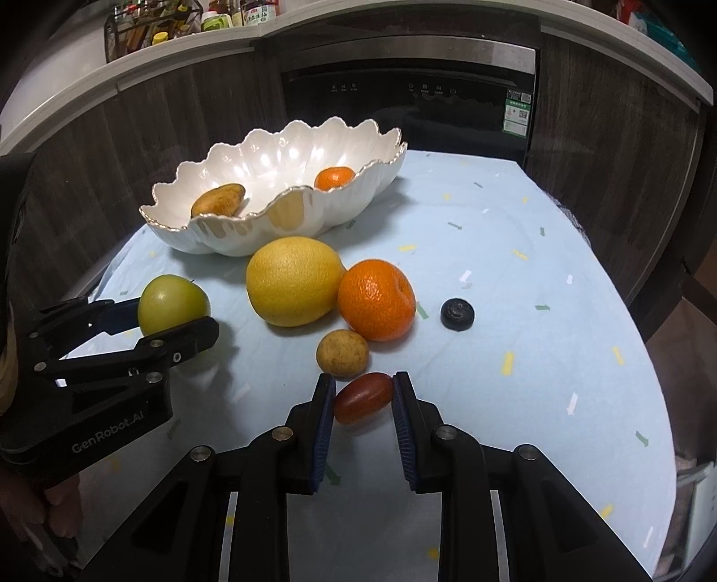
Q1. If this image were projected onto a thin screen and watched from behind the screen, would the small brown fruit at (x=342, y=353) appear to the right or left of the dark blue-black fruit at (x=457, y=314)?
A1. Right

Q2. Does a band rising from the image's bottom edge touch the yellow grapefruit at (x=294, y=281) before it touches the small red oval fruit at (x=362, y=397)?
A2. No

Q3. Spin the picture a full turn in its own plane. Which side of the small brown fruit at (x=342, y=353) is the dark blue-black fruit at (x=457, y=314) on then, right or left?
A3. Right

